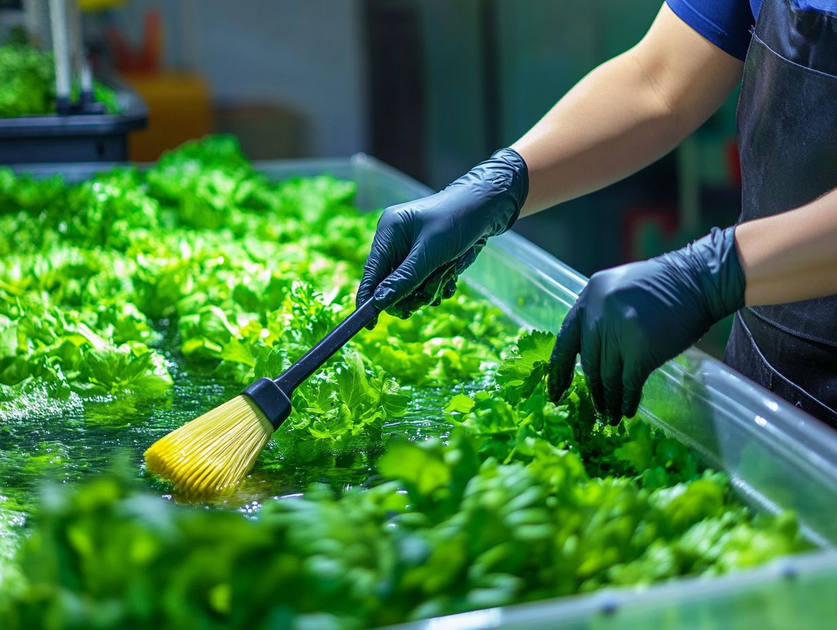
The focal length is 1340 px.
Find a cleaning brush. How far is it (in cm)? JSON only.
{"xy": [242, 421], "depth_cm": 111.1}
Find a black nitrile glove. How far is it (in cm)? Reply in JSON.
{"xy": [645, 320], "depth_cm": 103.4}
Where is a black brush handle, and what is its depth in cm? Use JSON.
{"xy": [306, 366], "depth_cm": 113.8}
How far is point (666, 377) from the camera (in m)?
1.086
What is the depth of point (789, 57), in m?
1.220
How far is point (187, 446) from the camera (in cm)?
108.5
